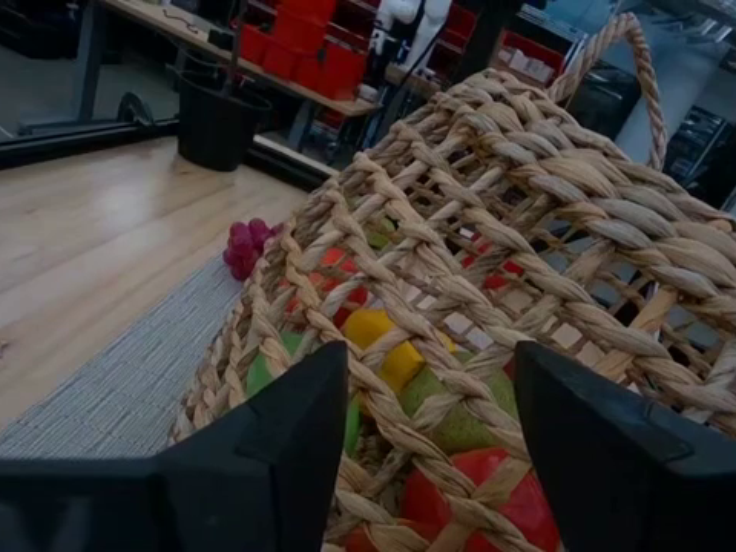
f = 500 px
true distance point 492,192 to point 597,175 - 3 centimeters
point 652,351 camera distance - 12 centimeters
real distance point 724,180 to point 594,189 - 63 centimeters
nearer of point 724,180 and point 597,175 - Point 597,175
